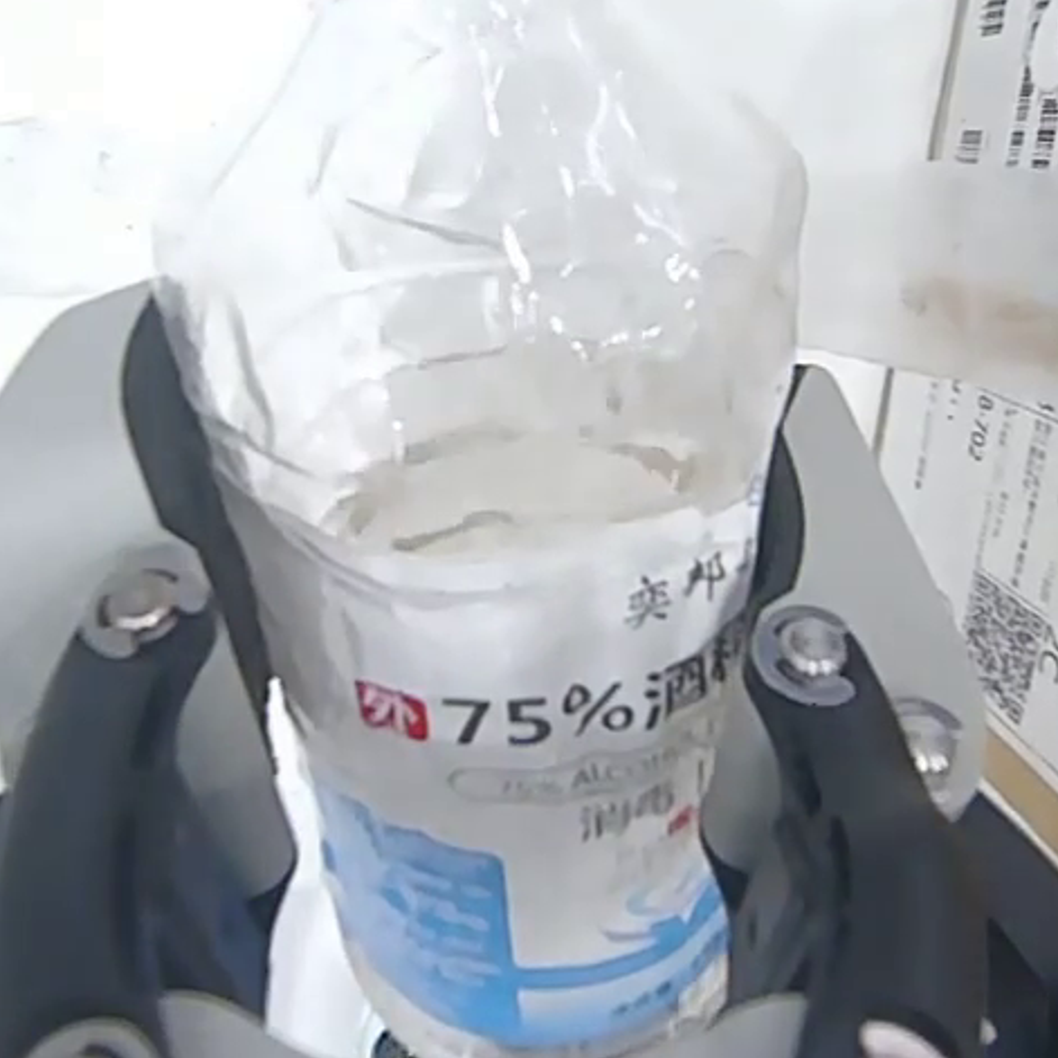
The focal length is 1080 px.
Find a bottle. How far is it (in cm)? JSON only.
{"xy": [479, 302], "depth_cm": 8.9}
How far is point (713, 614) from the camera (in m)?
0.10
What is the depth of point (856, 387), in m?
0.31
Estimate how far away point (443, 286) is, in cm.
8.9
